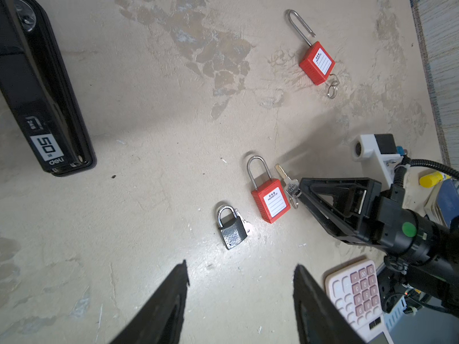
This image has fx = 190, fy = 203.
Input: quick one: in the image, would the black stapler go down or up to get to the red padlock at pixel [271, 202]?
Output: Down
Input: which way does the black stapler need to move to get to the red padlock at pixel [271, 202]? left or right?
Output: Right
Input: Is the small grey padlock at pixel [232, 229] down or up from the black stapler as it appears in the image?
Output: Down
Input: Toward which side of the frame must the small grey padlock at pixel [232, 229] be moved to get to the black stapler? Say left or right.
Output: Left
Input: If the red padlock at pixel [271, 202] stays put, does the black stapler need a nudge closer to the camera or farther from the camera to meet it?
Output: Farther
